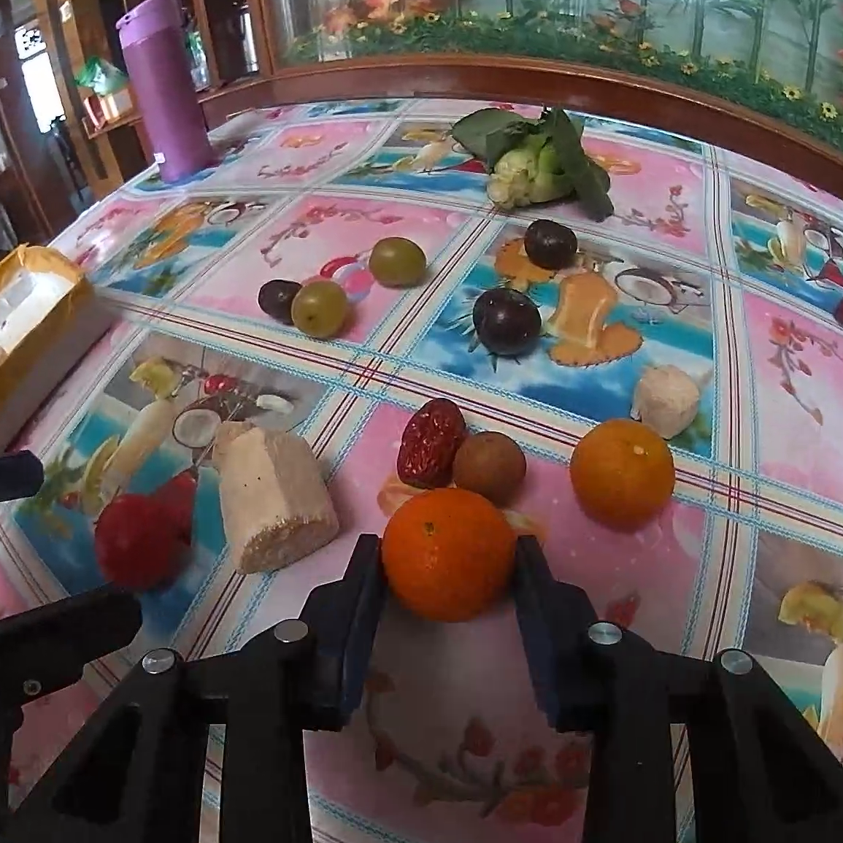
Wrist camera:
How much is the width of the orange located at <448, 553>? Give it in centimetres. 3.3 cm
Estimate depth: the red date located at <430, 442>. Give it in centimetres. 13.5 cm
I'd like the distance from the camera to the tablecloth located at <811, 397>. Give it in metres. 0.158 m
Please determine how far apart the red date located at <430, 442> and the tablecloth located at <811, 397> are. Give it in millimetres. 179 mm
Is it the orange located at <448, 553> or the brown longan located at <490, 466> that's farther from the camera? The brown longan
